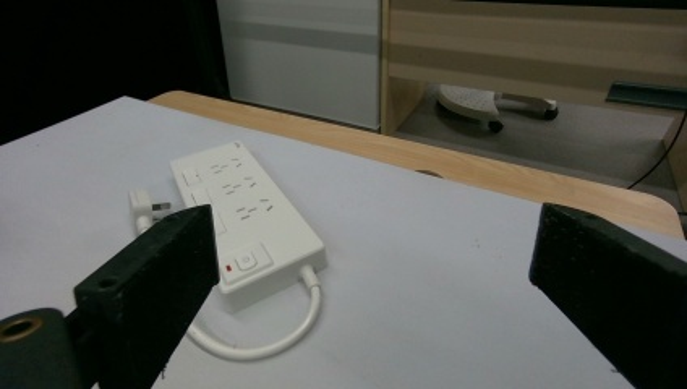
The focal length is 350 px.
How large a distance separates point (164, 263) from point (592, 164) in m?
1.747

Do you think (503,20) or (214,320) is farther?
(503,20)

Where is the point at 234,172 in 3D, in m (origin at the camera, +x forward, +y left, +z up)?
(0.373, 0.115, 0.023)

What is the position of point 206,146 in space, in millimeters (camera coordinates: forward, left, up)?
(471, 182, 64)

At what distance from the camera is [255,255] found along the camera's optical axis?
0.277m

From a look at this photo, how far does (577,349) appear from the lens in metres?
0.232

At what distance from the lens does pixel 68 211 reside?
0.373 meters

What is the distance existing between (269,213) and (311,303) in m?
0.097

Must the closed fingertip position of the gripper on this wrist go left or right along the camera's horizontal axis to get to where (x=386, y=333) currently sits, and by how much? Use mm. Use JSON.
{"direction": "right", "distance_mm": 22}

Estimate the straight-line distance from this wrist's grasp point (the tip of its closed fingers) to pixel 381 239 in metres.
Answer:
0.212

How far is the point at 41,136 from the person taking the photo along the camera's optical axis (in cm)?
51.4

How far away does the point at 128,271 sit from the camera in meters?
0.063

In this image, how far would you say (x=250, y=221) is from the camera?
311 millimetres

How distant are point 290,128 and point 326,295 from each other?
0.330 m

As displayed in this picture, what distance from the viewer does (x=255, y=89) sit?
1.834 metres

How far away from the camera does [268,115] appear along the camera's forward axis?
58.4cm

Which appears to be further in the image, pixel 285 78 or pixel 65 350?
pixel 285 78

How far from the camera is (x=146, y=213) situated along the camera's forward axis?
12.72 inches

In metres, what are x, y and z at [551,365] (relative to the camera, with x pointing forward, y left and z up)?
(0.223, -0.134, -0.110)

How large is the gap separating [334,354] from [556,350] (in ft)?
0.482

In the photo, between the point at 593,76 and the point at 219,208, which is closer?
the point at 219,208

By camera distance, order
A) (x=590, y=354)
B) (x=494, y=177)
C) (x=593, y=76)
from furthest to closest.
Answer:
(x=593, y=76) → (x=494, y=177) → (x=590, y=354)

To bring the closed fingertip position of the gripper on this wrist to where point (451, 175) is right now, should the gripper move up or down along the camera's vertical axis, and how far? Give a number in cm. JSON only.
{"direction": "up", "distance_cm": 2.9}

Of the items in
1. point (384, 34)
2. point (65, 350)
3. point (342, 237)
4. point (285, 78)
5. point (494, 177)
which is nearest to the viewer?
point (65, 350)

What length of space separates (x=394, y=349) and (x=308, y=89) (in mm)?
1582

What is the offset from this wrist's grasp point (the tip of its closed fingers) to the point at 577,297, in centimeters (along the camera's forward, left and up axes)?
(-3.2, -4.5, -1.7)

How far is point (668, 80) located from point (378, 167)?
3.973ft
